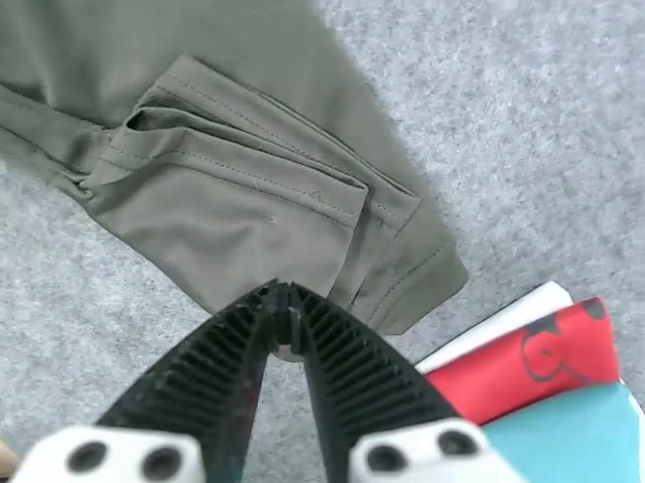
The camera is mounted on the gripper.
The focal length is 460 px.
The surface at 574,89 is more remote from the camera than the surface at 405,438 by 0.135 metres.
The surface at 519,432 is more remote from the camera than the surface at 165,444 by 0.138 metres.
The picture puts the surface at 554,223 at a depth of 0.235 metres.
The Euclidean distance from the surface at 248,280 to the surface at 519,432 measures 0.145 metres.
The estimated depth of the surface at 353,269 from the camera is 0.231 metres.
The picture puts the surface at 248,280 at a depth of 0.223 metres.
